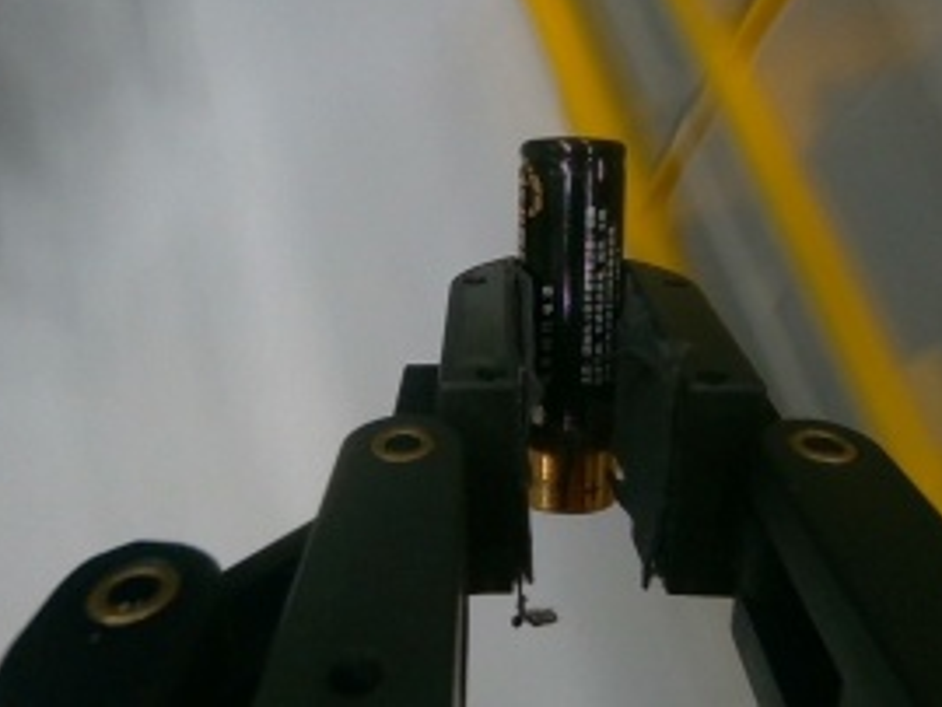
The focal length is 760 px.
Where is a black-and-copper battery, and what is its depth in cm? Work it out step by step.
Position in the image: (572, 166)
Opposite edges: (570, 138), (570, 512)
Size in pixels = 512 - 138 = 374 px
Real size: about 5.0 cm
Distance = focal length * real size / size in pixels = 760 * 5.0 / 374 = 10.2 cm
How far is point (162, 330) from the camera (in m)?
0.30
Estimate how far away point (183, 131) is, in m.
0.33
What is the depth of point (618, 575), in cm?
27.5
